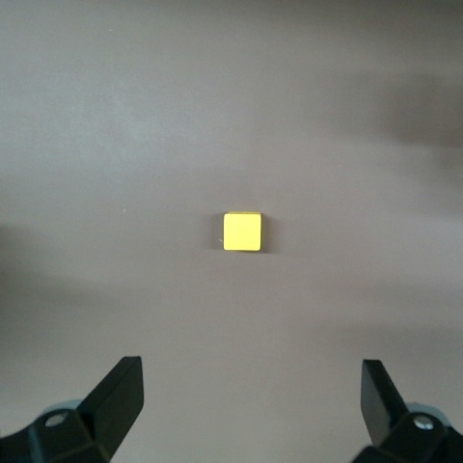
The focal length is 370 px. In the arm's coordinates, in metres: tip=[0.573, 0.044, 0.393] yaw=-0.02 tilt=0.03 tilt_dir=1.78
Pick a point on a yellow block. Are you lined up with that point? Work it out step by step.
Yellow block: at (242, 226)
Spot straight below the gripper: (272, 250)
Gap right in the picture ≈ -0.038 m
Gap up in the picture ≈ 0.041 m
Picture right, in the arm's axes = (cos(yaw), sin(yaw)) = (cos(-0.02), sin(-0.02)) = (1.000, -0.020)
Picture up, in the arm's axes = (-sin(yaw), cos(yaw)) = (0.020, 1.000)
Move = gap right × picture right + gap up × picture up = -0.038 × (1.000, -0.020) + 0.041 × (0.020, 1.000) = (-0.037, 0.042) m
New position = tip + move = (0.573, 0.044) + (-0.037, 0.042) = (0.536, 0.086) m
Length of the move = √((-0.037)² + 0.042²) = 0.056 m
Lined up (within 0.02 m)? 0.056 ≥ 0.02, so no
